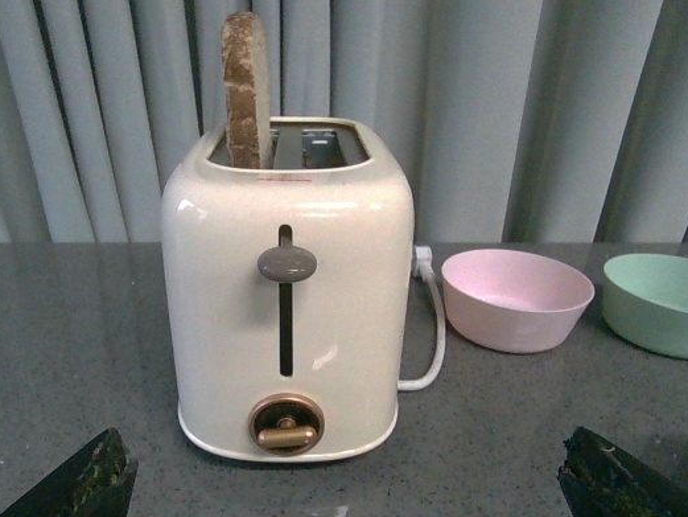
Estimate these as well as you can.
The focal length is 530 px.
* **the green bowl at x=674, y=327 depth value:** 390 mm
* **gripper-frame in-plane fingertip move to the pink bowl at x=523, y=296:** Right by 203 mm; down by 146 mm
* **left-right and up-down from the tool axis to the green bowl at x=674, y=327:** Right by 278 mm; down by 127 mm
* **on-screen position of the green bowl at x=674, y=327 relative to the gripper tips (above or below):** Above
